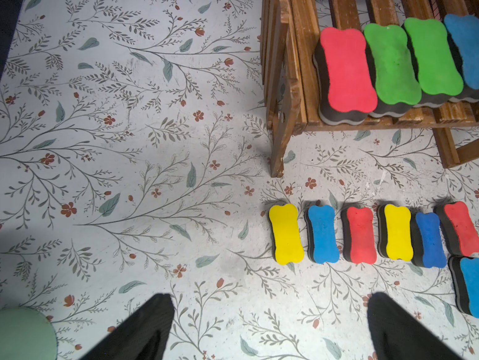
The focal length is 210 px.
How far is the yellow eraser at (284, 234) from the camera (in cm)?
27.5
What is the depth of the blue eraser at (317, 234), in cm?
28.3
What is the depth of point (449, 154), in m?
0.33
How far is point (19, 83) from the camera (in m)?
0.30
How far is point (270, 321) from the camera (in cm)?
26.3
